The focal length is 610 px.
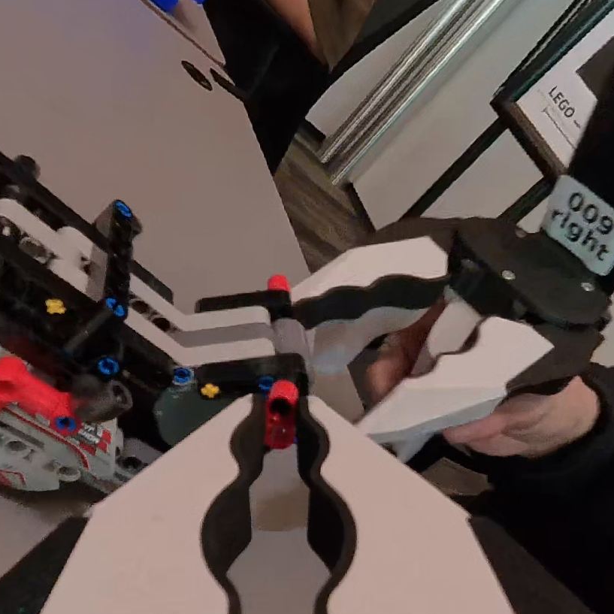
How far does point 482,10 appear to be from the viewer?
155.65 inches

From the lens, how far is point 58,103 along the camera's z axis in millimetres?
389

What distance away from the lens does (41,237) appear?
0.493 ft

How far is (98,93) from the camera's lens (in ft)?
1.45

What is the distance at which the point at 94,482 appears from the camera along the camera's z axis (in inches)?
7.61

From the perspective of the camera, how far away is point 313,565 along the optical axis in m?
0.26
